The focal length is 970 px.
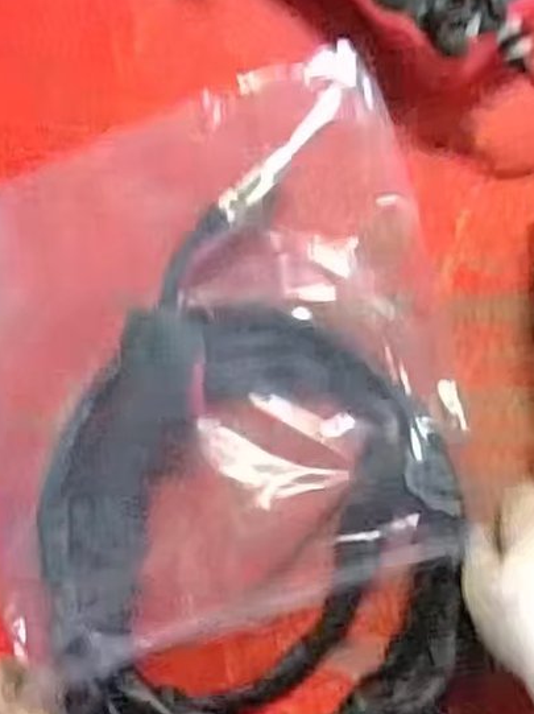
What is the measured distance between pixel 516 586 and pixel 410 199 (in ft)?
0.83

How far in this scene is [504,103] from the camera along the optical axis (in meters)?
0.63

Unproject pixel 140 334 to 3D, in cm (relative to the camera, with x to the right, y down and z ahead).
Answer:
(-7.7, -1.3, 59.6)

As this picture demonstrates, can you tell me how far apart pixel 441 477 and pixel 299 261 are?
0.16 metres

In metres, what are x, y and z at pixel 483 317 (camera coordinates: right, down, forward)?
(0.135, -0.024, 0.621)

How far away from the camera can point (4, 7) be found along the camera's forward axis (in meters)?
0.65

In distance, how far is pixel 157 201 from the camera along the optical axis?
2.073ft

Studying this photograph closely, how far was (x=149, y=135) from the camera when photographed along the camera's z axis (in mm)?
639

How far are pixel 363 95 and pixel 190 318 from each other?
6.90 inches

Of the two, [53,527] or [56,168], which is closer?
[53,527]

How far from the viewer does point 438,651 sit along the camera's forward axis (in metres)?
0.56

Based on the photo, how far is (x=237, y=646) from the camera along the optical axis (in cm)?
60.3

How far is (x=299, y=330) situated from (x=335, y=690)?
22.8 centimetres

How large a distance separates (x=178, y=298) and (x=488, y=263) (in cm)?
19.5

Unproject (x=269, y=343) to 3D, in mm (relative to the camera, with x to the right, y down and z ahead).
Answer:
(1, -7, 598)

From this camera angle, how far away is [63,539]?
58.0cm

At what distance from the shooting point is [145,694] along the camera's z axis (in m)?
0.55

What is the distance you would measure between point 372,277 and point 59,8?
0.853 ft

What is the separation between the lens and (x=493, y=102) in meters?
0.63
